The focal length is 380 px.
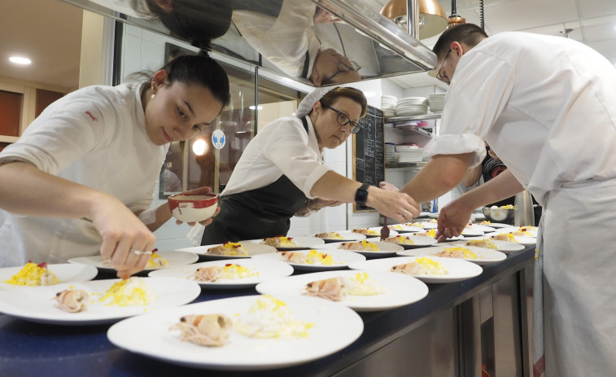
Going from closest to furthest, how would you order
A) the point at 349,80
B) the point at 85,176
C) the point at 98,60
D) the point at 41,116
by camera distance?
the point at 41,116 < the point at 85,176 < the point at 349,80 < the point at 98,60

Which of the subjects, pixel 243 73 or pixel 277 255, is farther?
pixel 243 73

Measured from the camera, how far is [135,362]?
23.0 inches

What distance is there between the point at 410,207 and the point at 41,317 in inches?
51.6

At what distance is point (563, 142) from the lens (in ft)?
4.33

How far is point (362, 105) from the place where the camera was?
244 cm

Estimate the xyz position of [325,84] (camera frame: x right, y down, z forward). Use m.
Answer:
(0.11, -0.65, 2.40)

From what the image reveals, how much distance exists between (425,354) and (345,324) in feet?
1.86

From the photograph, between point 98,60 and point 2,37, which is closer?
point 98,60

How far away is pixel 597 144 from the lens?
4.23ft

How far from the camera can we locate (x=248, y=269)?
1.19 m

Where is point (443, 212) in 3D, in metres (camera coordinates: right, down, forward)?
(0.76, 0.13, 2.14)

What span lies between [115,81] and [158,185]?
34.3 inches

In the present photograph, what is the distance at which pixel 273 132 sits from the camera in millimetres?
2180

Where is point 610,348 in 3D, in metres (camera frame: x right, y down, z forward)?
(0.96, 0.51, 1.21)

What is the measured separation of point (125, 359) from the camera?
59 cm

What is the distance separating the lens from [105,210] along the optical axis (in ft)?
2.89

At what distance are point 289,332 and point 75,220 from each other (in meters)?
1.28

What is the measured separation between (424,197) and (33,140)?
1.42 m

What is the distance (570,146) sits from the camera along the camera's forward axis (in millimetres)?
1310

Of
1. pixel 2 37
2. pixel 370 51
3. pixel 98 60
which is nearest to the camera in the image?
pixel 370 51

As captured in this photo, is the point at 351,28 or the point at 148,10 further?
the point at 351,28

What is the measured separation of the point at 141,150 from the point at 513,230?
2379 mm
